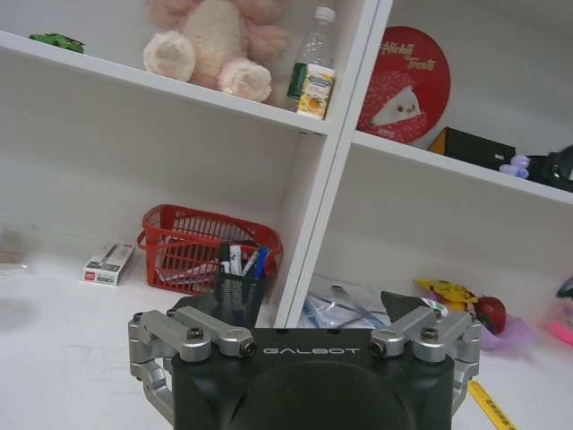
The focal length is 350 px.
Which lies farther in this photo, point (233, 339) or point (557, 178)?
point (557, 178)

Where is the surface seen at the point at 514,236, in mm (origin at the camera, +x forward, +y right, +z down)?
(871, 579, 48)

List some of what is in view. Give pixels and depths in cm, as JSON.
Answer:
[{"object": "red basket", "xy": [184, 246], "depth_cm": 58.8}]

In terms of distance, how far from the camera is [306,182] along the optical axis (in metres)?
0.58

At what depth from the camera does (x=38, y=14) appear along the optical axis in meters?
0.64

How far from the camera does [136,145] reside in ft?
2.32

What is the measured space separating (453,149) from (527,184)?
156 mm

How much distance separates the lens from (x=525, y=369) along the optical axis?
0.69 meters

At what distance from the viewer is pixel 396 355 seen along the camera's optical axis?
12.0 cm

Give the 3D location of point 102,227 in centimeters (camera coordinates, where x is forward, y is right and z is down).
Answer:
(74.0, -38.4, 2.2)

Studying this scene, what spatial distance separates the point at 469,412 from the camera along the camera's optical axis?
505 millimetres

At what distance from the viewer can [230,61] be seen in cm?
56.4

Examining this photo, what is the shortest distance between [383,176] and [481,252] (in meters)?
0.33

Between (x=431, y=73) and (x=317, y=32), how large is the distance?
0.25 m

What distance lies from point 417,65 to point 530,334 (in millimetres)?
605

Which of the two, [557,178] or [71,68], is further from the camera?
[557,178]

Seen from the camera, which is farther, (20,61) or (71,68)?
(20,61)

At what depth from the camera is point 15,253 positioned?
589 mm
